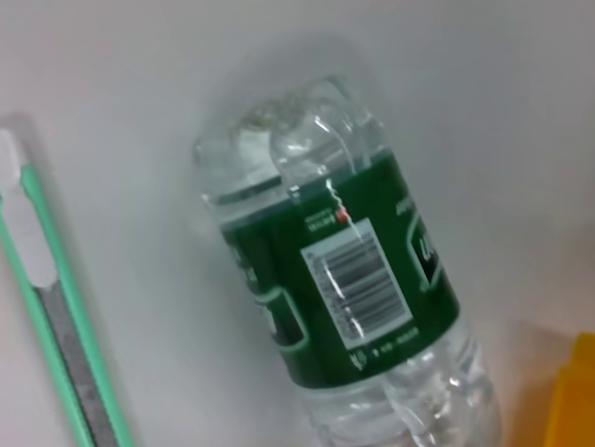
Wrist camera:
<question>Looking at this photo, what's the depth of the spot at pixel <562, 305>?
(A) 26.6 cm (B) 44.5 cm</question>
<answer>(A) 26.6 cm</answer>
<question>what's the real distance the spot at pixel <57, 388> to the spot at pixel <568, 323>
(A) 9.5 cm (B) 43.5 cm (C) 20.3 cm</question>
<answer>(C) 20.3 cm</answer>
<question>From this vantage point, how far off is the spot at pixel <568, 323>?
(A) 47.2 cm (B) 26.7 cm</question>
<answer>(B) 26.7 cm</answer>
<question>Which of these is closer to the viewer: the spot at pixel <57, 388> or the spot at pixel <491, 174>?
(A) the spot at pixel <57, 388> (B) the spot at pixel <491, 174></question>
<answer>(A) the spot at pixel <57, 388></answer>
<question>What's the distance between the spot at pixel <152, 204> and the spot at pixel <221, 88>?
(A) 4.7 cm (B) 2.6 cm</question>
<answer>(A) 4.7 cm</answer>
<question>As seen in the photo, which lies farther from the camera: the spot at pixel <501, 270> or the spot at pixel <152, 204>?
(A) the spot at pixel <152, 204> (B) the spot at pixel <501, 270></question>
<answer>(B) the spot at pixel <501, 270></answer>
